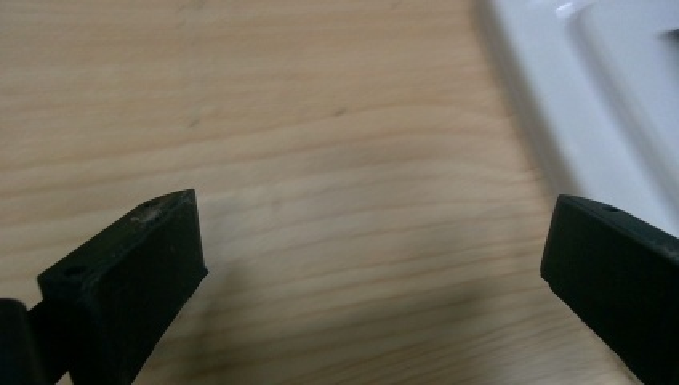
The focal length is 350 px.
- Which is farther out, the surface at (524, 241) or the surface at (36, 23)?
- The surface at (36, 23).
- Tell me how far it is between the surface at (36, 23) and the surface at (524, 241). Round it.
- 21 centimeters.
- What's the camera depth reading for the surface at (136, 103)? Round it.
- 13 centimeters.
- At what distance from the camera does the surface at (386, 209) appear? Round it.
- 12 centimeters.
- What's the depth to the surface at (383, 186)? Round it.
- 12 centimeters.
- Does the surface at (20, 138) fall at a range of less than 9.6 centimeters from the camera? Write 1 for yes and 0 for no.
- 0
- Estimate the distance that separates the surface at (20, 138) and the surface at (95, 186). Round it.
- 4 centimeters.
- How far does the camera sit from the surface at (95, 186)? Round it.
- 12 centimeters.
